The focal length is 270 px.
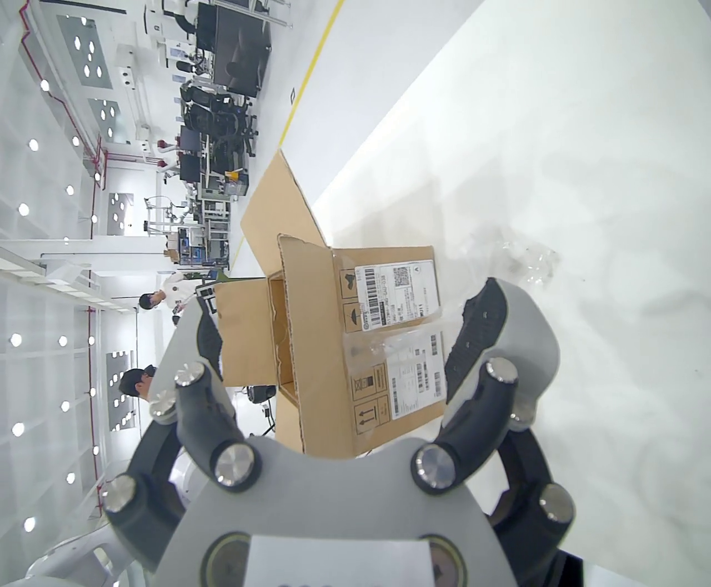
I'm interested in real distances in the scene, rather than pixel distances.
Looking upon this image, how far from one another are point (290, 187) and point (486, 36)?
285 millimetres

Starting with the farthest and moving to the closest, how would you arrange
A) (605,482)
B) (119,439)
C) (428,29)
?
(119,439) → (428,29) → (605,482)

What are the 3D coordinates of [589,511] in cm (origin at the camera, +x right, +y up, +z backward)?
(23.3, -21.6, -22.0)

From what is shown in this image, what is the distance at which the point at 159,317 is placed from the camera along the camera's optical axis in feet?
20.725

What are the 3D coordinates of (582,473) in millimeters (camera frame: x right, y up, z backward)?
(226, -179, -226)

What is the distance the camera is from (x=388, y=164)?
1.505 feet

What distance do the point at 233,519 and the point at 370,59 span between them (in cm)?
206.8

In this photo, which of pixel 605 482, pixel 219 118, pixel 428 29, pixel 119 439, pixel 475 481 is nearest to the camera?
pixel 605 482

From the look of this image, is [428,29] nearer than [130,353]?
Yes

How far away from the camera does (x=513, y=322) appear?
0.078 meters

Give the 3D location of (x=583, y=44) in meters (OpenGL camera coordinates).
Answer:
(0.209, 0.211, -0.199)

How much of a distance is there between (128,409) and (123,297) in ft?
8.828

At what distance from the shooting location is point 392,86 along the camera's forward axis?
1381 millimetres

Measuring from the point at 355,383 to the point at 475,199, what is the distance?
0.854 ft

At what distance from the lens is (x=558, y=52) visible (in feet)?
0.714

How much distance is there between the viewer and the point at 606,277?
20.6 centimetres

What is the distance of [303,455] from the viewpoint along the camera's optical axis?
5.9 centimetres

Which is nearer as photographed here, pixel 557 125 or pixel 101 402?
pixel 557 125

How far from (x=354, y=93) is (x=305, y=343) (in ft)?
6.580

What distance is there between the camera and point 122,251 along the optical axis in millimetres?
5710

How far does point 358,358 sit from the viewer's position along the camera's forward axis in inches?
11.81

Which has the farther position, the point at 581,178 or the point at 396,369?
the point at 396,369

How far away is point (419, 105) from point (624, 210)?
30.3cm
